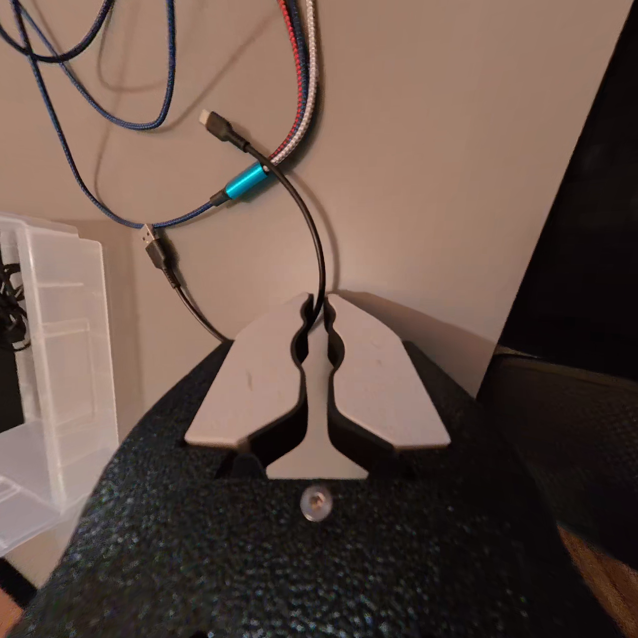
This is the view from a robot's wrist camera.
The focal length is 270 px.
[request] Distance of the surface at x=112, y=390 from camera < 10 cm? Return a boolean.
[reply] false
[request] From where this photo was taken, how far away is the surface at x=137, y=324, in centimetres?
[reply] 21.1
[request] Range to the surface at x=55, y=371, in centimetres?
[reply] 17.6
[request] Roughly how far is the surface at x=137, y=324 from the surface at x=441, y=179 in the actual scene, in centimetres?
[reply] 22.9
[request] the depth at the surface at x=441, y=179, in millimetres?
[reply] 125
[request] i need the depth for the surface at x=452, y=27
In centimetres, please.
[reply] 11.5
